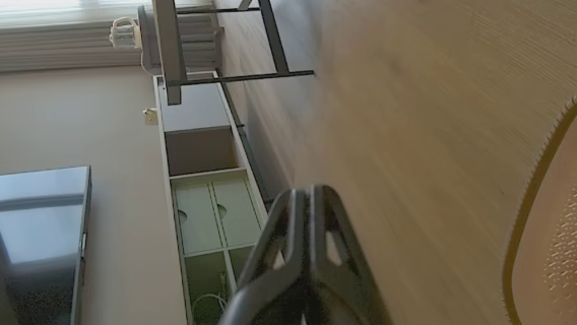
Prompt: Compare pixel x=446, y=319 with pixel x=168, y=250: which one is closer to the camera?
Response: Looks like pixel x=446, y=319.

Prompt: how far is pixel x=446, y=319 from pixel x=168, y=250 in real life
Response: Approximately 148 cm.

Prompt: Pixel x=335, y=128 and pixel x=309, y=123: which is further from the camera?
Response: My answer is pixel x=309, y=123.

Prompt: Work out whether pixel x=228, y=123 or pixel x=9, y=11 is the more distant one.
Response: Pixel x=9, y=11 is the farther one.

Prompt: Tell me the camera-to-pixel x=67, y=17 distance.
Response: The depth is 338 cm.

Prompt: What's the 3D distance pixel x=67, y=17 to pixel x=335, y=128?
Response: Just about 268 cm.

